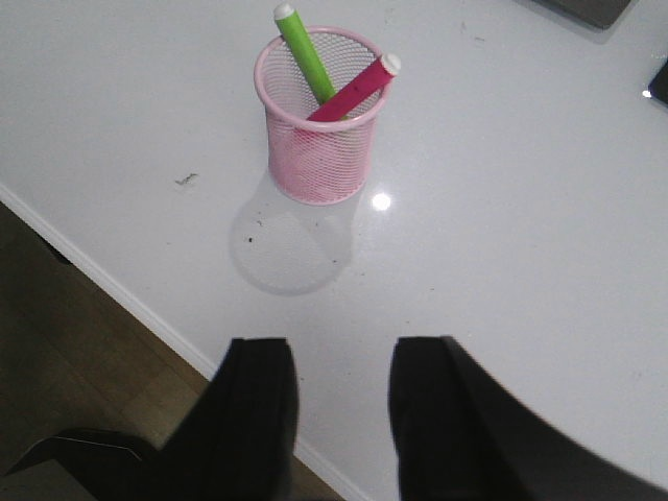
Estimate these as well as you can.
> I'd like to know how much farther pixel 60,22 is than pixel 203,211 from where the camera is. [centimeters] No need to be exact. Write numbers in words.
eight centimetres
> Guess how far pixel 498,86 is from the lens. [centimeters] No need to be exact. Write numbers in words.
forty-seven centimetres
> What's the distance between pixel 61,268 and pixel 60,22 (centimeters)? No need to be exact. Write numbers in words.
eighty-one centimetres
